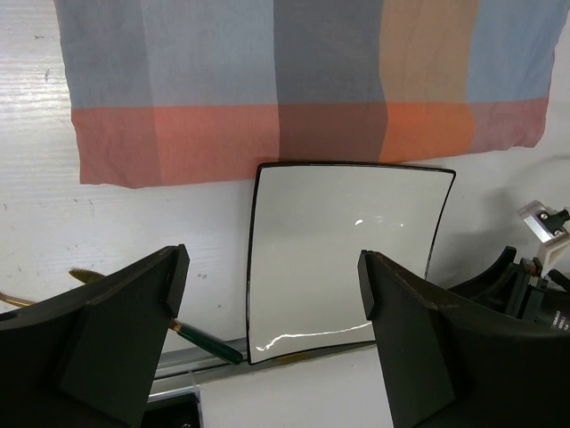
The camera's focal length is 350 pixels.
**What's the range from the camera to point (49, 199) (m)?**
0.290

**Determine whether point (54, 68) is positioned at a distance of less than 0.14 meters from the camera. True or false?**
false

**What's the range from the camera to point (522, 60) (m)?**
0.363

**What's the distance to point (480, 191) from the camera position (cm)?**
41.5

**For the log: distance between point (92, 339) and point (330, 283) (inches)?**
13.0

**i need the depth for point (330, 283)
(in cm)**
39.6

